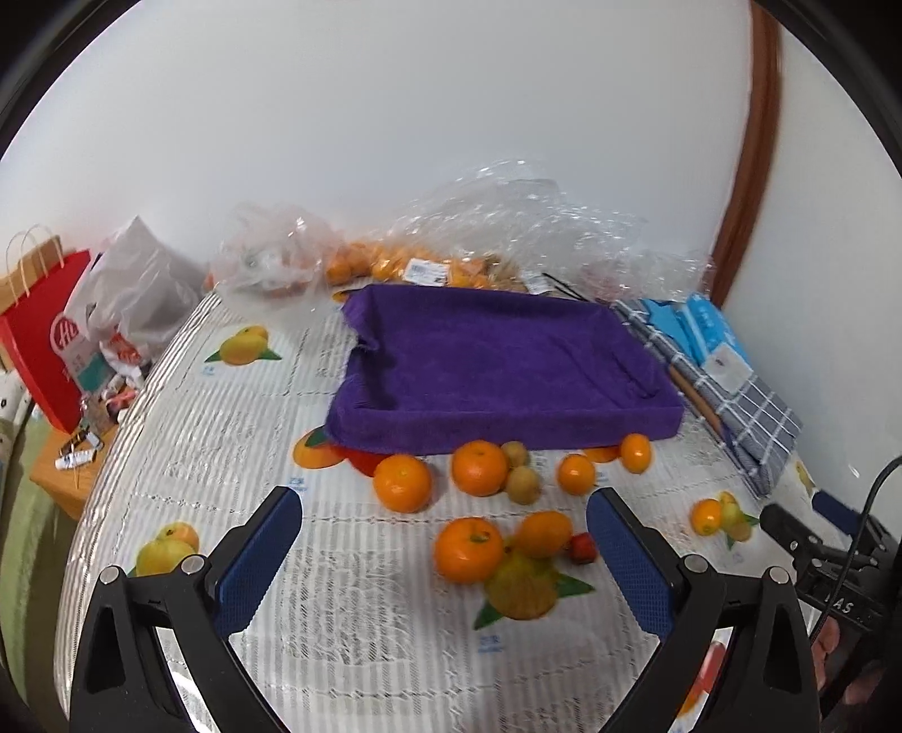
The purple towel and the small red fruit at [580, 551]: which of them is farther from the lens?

The purple towel.

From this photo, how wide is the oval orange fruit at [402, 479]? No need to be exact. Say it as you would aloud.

Four centimetres.

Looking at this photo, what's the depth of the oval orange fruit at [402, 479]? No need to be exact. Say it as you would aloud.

Twenty-two centimetres.

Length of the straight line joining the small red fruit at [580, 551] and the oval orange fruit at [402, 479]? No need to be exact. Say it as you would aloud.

Thirteen centimetres.

